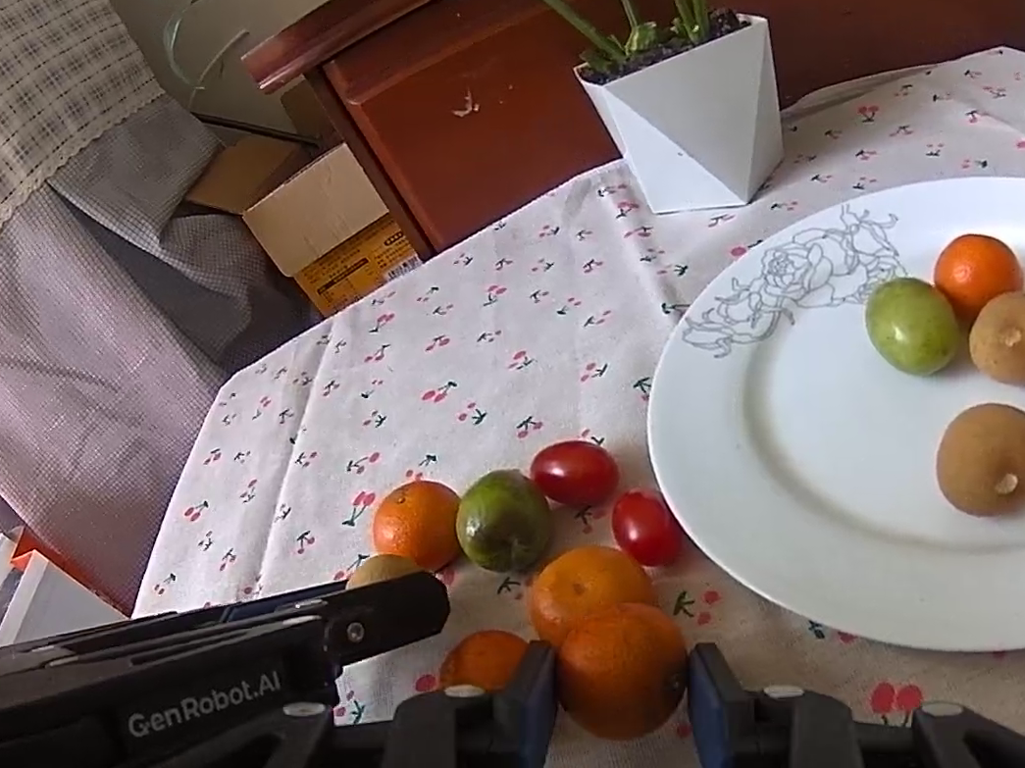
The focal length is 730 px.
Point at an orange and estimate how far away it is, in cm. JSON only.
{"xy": [620, 662], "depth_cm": 13.4}
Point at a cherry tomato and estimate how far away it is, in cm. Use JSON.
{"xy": [577, 472], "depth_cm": 22.8}
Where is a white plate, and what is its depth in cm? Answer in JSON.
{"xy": [789, 445], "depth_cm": 21.3}
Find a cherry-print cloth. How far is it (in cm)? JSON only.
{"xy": [277, 489], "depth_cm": 32.2}
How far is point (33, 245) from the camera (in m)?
0.392
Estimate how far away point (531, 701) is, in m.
0.110
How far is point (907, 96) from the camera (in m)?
0.353
